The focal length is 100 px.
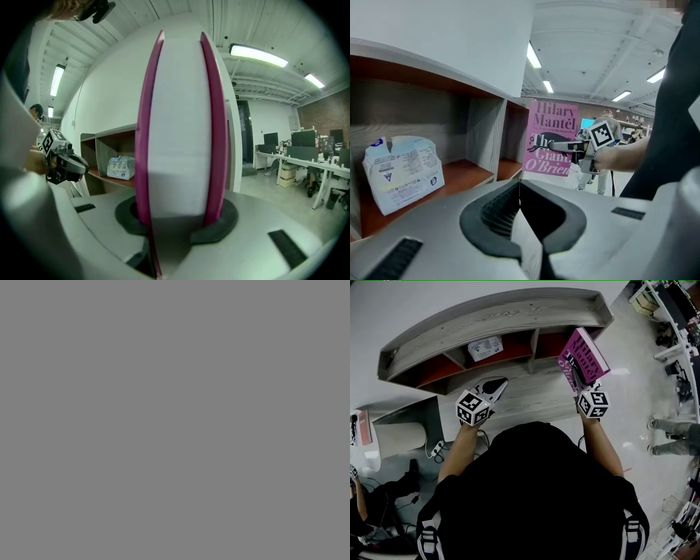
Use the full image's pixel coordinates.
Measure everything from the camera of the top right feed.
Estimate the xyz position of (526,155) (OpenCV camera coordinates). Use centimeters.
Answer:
(0.5, 5.1, 35.2)

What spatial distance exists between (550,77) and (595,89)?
1.833m

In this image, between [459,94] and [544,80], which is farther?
[544,80]

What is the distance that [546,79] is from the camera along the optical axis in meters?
3.596

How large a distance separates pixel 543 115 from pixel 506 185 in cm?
28.2

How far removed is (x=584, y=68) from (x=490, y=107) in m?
3.303

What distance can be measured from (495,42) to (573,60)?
276.7 centimetres

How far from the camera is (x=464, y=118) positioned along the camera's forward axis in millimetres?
287

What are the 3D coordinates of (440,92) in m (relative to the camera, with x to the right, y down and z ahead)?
(-0.212, -0.115, 0.198)

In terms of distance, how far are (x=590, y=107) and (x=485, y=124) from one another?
5180 millimetres

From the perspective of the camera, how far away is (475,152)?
0.300 m

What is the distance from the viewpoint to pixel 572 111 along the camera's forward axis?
1.054 feet

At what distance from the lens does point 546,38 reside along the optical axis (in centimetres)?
148.9

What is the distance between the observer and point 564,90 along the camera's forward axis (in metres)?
4.299

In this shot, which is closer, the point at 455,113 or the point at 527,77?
the point at 455,113

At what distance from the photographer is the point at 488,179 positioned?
254 millimetres

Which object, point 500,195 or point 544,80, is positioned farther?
point 544,80

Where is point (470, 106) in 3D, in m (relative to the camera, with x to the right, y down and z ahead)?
(-0.172, -0.104, 0.289)

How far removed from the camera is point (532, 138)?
346mm

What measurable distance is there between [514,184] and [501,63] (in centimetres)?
45.8

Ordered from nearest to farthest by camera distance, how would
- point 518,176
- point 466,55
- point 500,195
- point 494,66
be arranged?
1. point 500,195
2. point 466,55
3. point 494,66
4. point 518,176

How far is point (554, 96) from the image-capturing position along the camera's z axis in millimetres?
4476

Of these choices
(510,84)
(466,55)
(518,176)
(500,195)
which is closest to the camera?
(500,195)
